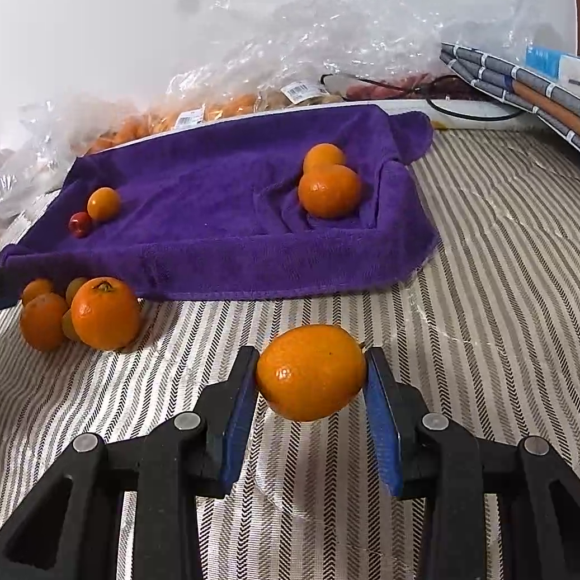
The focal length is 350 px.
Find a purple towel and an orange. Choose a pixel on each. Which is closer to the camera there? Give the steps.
Purple towel: at (212, 220), depth ≈ 25.4 cm
Orange: at (311, 368), depth ≈ 9.8 cm
Comparison: 9.8 < 25.4
Answer: orange
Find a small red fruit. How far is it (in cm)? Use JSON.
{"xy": [79, 225], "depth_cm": 27.2}
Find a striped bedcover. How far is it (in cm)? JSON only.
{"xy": [551, 318], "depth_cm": 14.6}
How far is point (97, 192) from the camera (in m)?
0.279
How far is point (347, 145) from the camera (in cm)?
28.6
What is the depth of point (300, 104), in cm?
36.4
